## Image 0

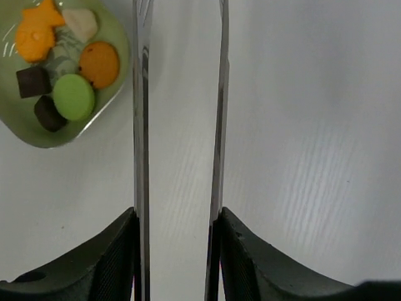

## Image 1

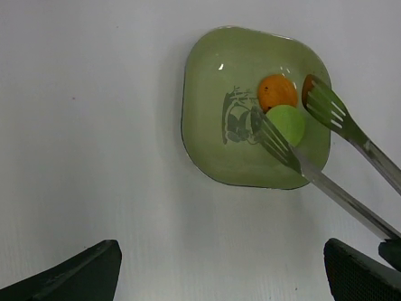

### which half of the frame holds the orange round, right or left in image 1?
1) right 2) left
1)

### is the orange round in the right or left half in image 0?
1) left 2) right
1)

